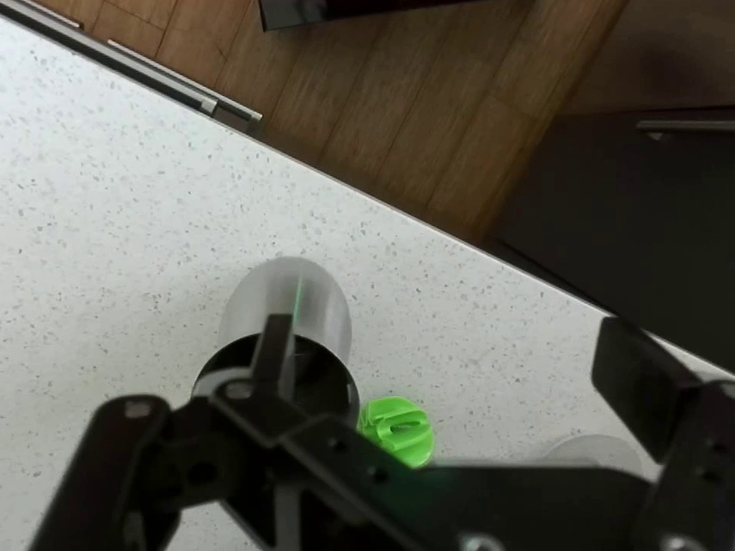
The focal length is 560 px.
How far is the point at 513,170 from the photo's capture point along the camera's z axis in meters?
1.317

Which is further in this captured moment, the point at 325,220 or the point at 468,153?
the point at 468,153

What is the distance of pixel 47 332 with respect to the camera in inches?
15.90

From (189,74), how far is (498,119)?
2.269 ft

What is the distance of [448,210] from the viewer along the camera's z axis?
4.362 feet

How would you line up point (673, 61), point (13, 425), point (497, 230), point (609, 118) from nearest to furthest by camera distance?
1. point (13, 425)
2. point (673, 61)
3. point (609, 118)
4. point (497, 230)

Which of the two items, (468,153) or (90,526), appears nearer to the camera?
(90,526)

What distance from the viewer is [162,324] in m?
0.410

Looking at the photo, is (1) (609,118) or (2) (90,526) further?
(1) (609,118)

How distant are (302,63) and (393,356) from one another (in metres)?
0.955

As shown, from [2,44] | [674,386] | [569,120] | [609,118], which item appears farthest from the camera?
[569,120]

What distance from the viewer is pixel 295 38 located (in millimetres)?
1199

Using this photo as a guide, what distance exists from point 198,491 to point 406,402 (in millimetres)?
325

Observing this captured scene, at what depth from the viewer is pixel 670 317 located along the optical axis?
636mm

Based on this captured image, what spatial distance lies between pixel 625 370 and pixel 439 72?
47.27 inches

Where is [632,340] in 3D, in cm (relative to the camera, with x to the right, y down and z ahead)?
(6.7, 1.7, 14.6)

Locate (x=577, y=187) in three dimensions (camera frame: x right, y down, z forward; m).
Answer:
(0.355, -0.150, 0.975)

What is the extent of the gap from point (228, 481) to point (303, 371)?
15.6 cm

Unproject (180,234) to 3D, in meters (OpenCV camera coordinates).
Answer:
(-0.134, -0.029, 0.393)

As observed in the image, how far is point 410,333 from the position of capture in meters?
0.429

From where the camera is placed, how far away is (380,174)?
1295 mm

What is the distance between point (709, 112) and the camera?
735 millimetres

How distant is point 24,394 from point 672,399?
0.441 m
